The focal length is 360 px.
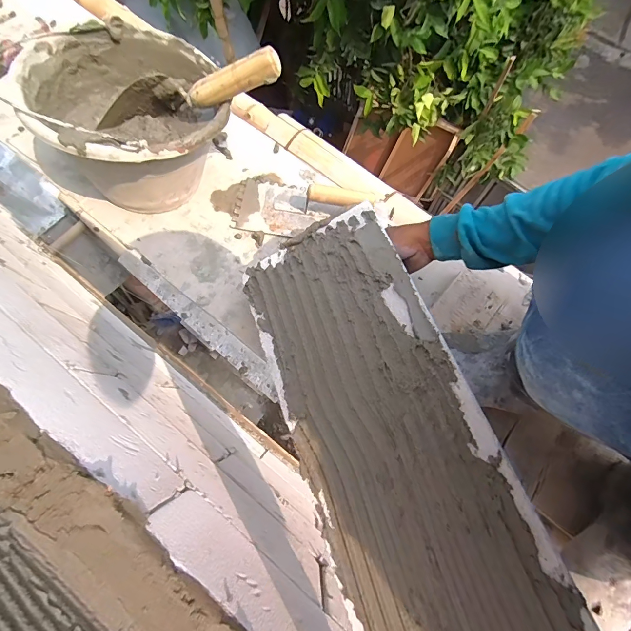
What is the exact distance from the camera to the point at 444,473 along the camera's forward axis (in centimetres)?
34.1

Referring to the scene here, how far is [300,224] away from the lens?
0.610 meters

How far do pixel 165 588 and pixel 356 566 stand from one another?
0.203 m

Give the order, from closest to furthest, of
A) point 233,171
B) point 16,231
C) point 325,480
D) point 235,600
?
point 325,480 < point 235,600 < point 233,171 < point 16,231

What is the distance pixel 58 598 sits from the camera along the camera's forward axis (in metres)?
0.359

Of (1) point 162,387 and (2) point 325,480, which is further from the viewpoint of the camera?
(1) point 162,387

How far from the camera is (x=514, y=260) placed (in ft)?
1.454

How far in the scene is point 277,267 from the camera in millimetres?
477

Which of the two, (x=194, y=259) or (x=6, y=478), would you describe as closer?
(x=6, y=478)

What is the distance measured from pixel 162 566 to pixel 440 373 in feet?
1.175

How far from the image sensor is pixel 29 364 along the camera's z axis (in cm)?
56.0

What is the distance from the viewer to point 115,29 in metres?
0.480

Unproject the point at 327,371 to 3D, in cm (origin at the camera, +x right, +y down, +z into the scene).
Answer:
(1.4, 6.4, 41.1)

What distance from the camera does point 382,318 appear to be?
40.7 centimetres

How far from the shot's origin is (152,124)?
0.504 meters

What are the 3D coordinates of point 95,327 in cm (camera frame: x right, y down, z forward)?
(-65.3, 3.5, 107.4)

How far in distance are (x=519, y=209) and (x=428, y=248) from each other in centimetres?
11.9

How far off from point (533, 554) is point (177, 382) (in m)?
1.160

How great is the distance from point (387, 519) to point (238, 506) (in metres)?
0.429

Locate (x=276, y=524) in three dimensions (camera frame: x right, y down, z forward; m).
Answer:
(-0.081, 0.433, 0.750)

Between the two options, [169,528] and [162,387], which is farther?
[162,387]

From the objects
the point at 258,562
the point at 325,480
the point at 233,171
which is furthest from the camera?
the point at 233,171

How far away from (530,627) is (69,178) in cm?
76.8
